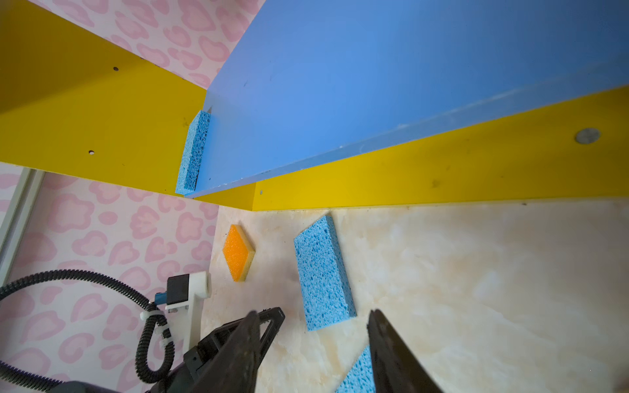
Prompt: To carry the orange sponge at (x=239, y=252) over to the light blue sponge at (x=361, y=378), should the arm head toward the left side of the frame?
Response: no

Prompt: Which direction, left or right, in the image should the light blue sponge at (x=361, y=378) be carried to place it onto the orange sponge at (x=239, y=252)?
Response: left

